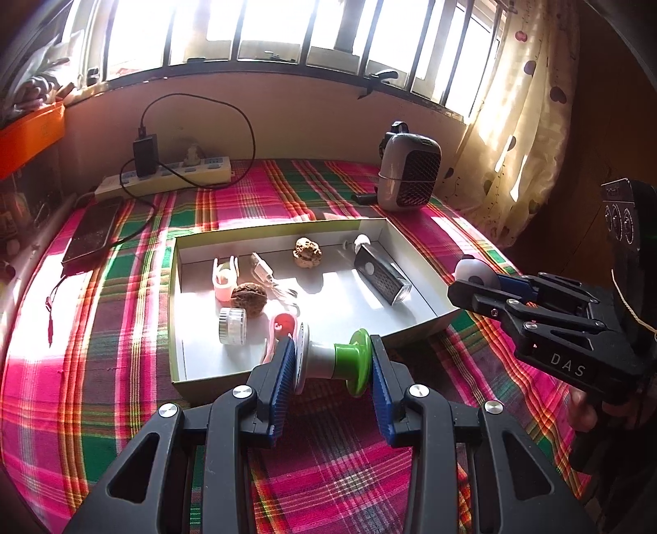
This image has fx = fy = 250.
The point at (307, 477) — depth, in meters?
0.123 m, roughly.
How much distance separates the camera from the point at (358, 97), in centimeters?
The camera is 45.5 cm from the point at (358, 97).
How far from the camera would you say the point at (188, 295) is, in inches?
The depth is 8.0 in.
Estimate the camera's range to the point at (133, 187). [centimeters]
Looks like 30.1 cm.
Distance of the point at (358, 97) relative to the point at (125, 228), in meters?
I get 0.518 m.
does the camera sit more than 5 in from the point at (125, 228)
Yes.
